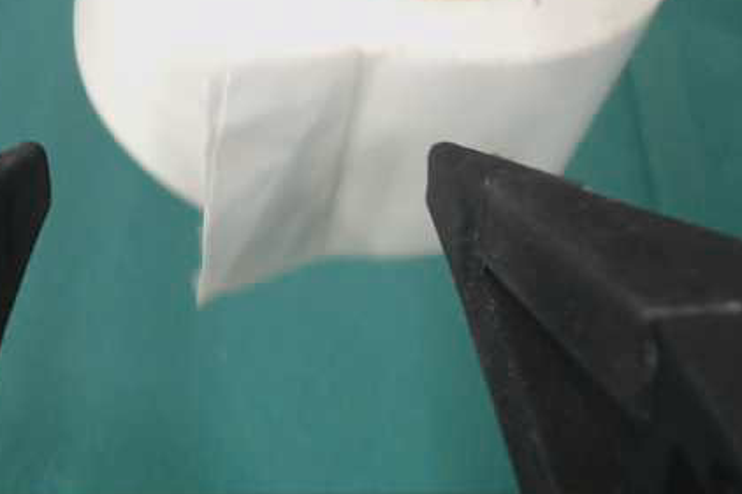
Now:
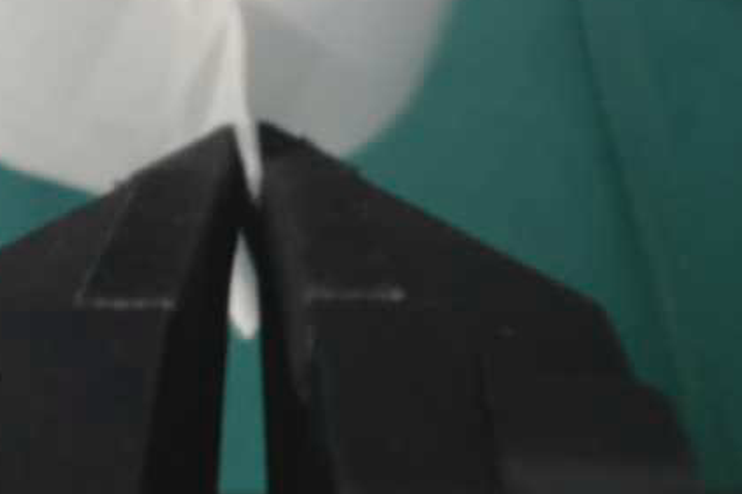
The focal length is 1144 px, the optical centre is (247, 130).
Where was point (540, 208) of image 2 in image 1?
hidden
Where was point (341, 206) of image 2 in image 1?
on the gripper
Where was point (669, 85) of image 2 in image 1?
[726, 152]
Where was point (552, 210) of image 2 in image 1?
hidden
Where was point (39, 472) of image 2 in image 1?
on the gripper
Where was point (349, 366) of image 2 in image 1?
on the gripper
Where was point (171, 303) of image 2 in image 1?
on the gripper
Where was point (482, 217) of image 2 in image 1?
hidden
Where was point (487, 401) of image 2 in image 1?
on the gripper
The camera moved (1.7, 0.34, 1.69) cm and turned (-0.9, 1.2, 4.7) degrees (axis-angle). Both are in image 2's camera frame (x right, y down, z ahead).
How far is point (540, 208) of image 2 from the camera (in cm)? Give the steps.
In image 1: hidden, so can't triangulate
Depth by eye ≈ 38.0 cm
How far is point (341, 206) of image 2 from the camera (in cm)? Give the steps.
In image 1: it moves with the camera, so can't triangulate
Depth by eye ≈ 11.8 cm
